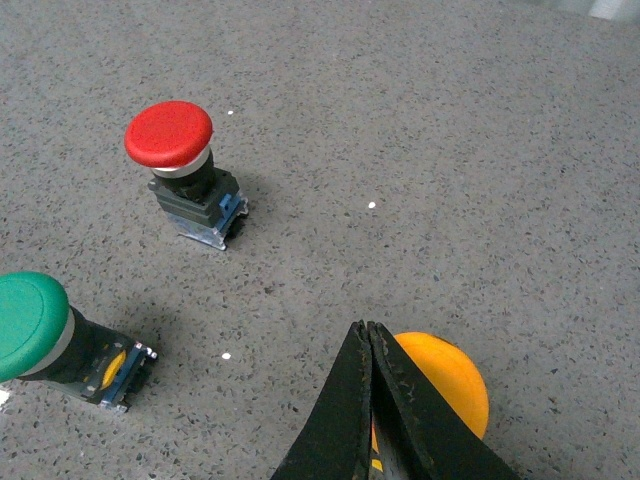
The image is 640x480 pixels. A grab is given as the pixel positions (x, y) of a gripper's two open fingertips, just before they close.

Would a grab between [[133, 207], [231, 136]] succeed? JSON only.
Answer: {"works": true}

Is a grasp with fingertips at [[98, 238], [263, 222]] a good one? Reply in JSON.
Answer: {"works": false, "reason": "slips"}

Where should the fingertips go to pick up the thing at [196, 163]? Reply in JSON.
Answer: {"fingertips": [[113, 181], [264, 169]]}

